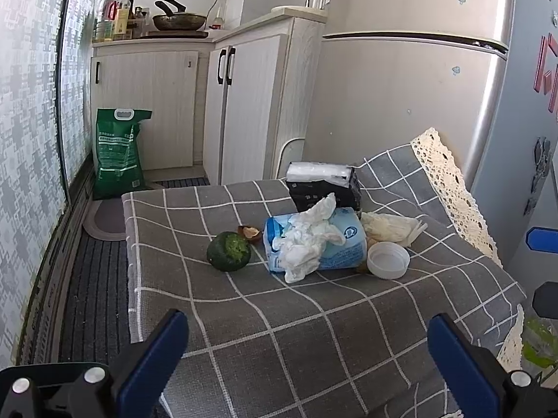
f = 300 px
A horizontal scan of the image sees the green sack before the blue tissue pack. At which edge, right or left, does the scan finish? right
If something were placed exactly halfway between the white round lid and the green sack, would it appear to the left of the white round lid? yes
Ranking the objects by how close they appear to the image's bottom edge, closest first, does the blue tissue pack rank above the green sack? yes
If this photo were rotated 90 degrees counterclockwise, would the silver fridge at (429, 53) end up nearer the top or bottom? top
If the green sack is ranked as more distant from the camera than the blue tissue pack, is that ranking correct or wrong? correct
Going from the top of the image toward the bottom, which do you get to later: the blue tissue pack or the green sack? the blue tissue pack
